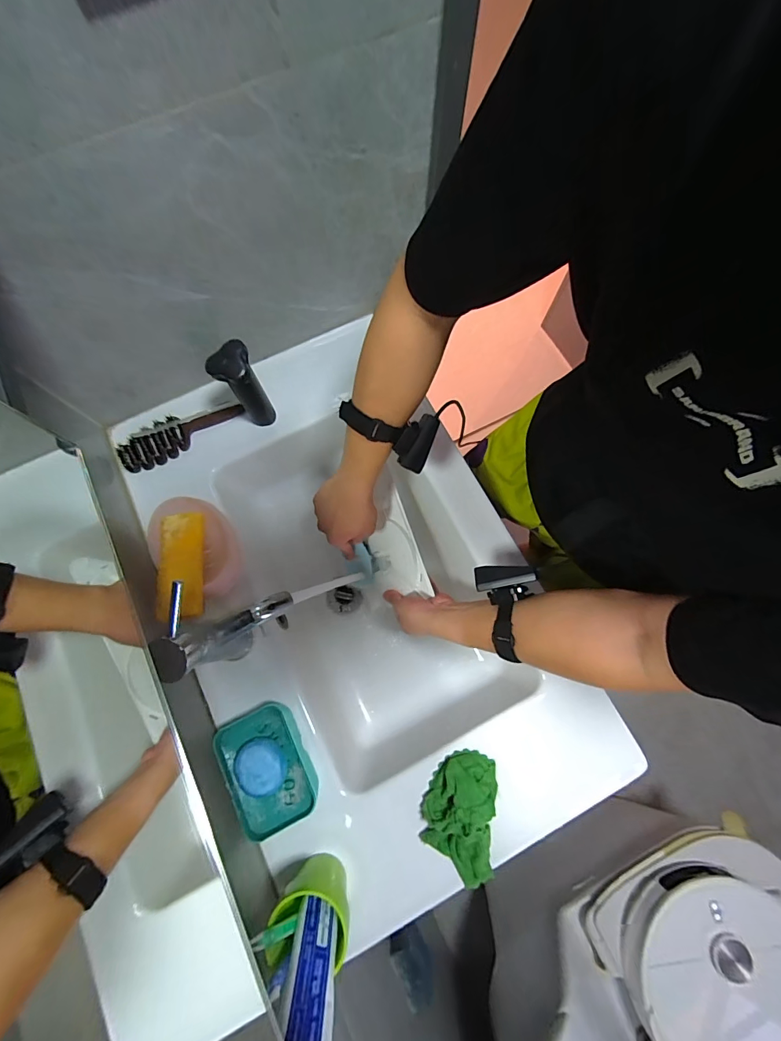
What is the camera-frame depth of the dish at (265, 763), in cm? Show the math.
Edge pixels: (243, 713), (287, 827)
Physical span across the line of sight ≈ 15.4 cm
Span in pixels = √((287 − 243)² + (827 − 713)²) = 122 px
Focal length ≈ 400 px
Distance = focal length × physical span ÷ span in pixels = 400 × 15.4 ÷ 122 = 50.5 cm
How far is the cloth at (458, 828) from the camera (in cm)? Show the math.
Edge pixels: (475, 750), (467, 889)
Physical span across the line of sight ≈ 17.1 cm
Span in pixels = √((475 − 467)² + (889 − 750)²) = 139 px
Distance = focal length × physical span ÷ span in pixels = 400 × 17.1 ÷ 139 = 49.2 cm
